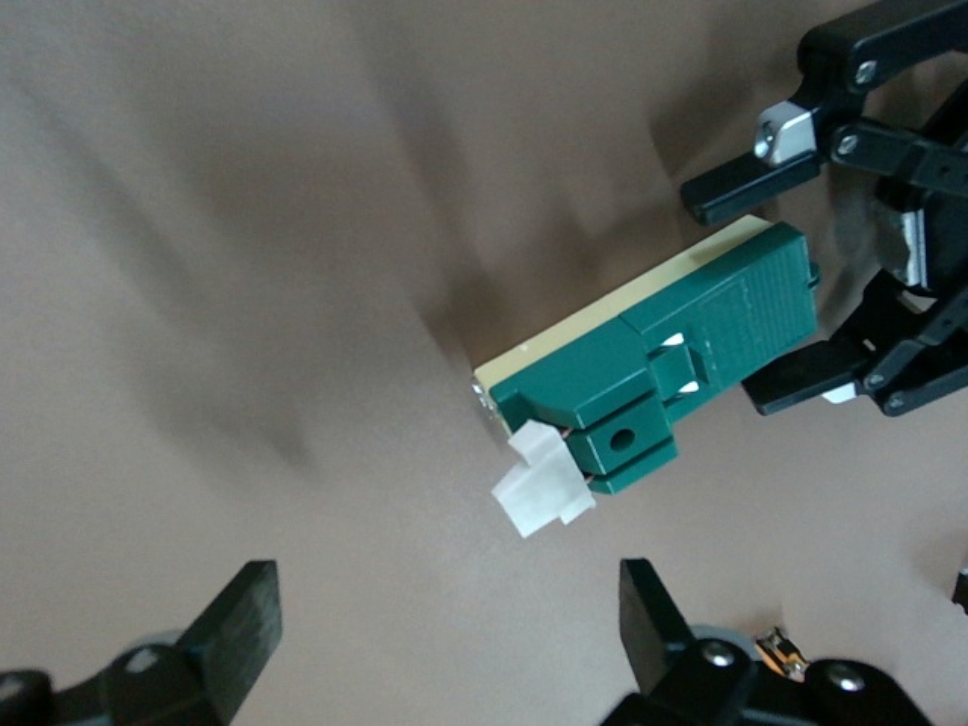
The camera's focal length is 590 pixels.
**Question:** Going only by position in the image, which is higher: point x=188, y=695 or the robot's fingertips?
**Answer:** The robot's fingertips

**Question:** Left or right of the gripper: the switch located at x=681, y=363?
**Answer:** Right

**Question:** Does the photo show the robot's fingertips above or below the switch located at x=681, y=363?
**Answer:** Below

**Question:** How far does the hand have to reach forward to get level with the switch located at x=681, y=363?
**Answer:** About 41 millimetres

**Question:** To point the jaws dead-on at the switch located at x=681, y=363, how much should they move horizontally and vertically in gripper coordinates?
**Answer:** Right 77 millimetres, up 56 millimetres

